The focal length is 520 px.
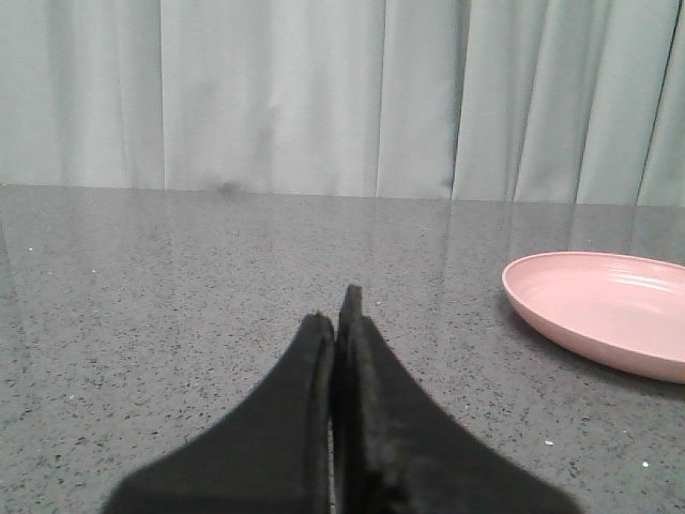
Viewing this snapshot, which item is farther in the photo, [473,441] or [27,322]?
[27,322]

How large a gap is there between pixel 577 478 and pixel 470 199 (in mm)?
593

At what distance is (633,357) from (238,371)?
23.3 centimetres

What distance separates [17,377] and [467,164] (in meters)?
0.636

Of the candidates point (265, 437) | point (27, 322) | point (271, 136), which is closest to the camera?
point (265, 437)

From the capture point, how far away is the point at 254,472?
2.36 inches

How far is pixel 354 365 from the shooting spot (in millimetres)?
100

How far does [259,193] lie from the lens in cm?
80.7

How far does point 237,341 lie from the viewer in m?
0.359

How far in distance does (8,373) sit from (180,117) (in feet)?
1.698

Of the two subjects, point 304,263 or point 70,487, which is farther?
point 304,263

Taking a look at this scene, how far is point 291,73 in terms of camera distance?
749 millimetres

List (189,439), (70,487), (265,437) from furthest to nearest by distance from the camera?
1. (189,439)
2. (70,487)
3. (265,437)

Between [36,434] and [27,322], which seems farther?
[27,322]

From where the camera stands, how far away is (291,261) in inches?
20.41

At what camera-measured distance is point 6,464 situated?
0.241m

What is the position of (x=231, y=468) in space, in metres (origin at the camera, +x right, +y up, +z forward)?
(-0.013, -0.027, 0.061)

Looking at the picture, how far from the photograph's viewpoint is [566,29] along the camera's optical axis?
0.737m

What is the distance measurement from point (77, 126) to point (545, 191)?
0.704 metres

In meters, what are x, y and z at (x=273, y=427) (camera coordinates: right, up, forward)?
(-0.010, -0.027, 0.072)

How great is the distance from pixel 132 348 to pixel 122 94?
0.520 m

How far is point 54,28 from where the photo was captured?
0.720 meters

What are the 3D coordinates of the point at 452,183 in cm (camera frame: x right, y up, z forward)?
(16.6, 7.6, 80.1)
